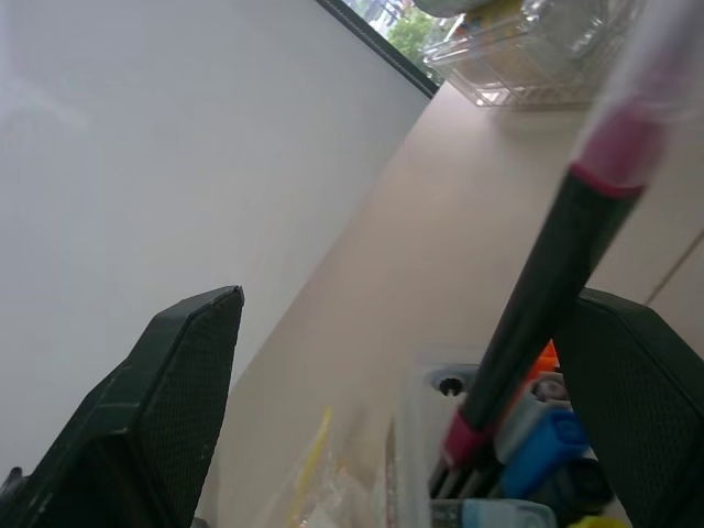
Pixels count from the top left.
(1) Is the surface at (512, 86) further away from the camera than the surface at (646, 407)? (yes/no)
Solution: yes
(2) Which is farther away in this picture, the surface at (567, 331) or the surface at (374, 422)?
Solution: the surface at (374, 422)
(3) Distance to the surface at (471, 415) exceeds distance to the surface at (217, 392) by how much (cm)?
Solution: 2.0 cm
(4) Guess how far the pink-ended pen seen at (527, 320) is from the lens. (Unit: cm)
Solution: 7.8 cm
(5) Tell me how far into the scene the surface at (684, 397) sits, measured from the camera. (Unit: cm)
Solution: 6.0 cm
